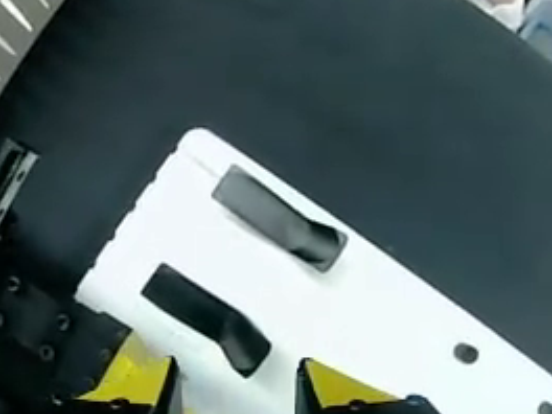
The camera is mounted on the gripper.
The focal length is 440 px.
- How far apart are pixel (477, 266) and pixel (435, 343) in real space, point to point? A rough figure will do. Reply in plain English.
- Pixel (477, 266) and pixel (435, 343) sit about 5 cm from each other.
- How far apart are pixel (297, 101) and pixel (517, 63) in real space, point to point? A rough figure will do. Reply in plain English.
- Pixel (297, 101) and pixel (517, 63) sit about 16 cm from each other.
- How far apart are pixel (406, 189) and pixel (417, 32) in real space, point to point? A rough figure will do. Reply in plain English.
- Pixel (406, 189) and pixel (417, 32) sit about 11 cm from each other.
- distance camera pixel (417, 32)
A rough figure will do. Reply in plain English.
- The distance from the camera to pixel (417, 32) comes out to 26 cm.
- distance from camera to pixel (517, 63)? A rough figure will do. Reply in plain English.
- Pixel (517, 63) has a depth from the camera of 26 cm.
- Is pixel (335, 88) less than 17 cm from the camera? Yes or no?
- No.
